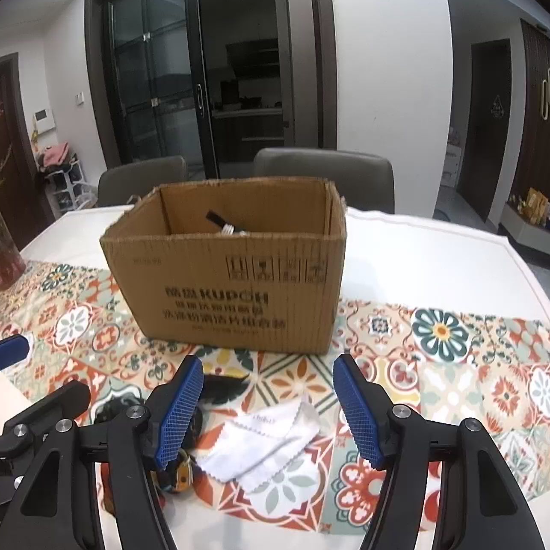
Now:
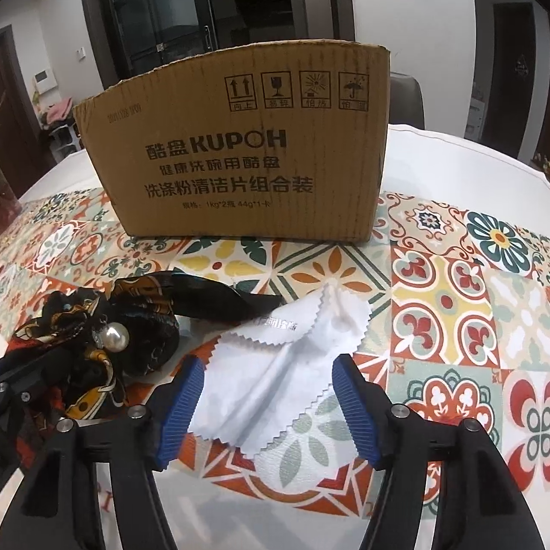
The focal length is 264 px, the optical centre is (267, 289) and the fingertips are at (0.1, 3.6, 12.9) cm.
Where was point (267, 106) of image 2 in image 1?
[256, 278]
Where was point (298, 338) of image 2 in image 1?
[277, 427]
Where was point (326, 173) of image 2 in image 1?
[295, 318]
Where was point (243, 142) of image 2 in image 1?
[238, 297]
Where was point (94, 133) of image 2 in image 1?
[120, 267]
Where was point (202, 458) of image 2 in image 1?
[218, 497]
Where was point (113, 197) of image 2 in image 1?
[133, 310]
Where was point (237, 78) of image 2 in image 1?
[234, 258]
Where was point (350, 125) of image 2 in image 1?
[312, 291]
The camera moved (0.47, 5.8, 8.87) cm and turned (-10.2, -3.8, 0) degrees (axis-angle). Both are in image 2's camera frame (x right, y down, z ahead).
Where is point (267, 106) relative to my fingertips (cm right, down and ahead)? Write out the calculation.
Same point in image 1: (256, 278)
Lens distortion: too large to triangulate
Depth by eye ≈ 12.6 cm
Right of the camera ≈ 0.0 cm
Down from the camera ≈ -10.6 cm
From the fingertips = (right, down, depth) - fingertips = (0.0, -10.6, 12.6) - (0.1, 3.6, 12.9) = (-0.1, -14.2, -0.3) cm
Would the fingertips close on that exact spot? no
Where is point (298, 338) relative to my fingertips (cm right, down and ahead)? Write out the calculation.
Same point in image 1: (277, 427)
Lens distortion: too large to triangulate
Depth by eye ≈ 15.5 cm
Right of the camera = (x - centre x) * depth / focal length = (298 - 267) * 15.5 / 264 = 1.8 cm
Down from the camera = (y - centre y) * depth / focal length = (338 - 289) * 15.5 / 264 = 2.9 cm
From the fingertips = (right, down, depth) - fingertips = (1.8, 2.9, 15.5) - (0.1, 3.6, 12.9) = (1.7, -0.7, 2.6) cm
Would the fingertips close on that exact spot? no
